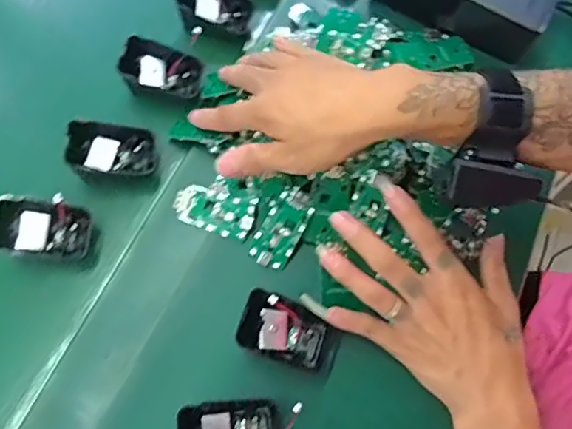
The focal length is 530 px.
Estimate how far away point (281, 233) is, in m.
0.414
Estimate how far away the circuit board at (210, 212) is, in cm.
42.6
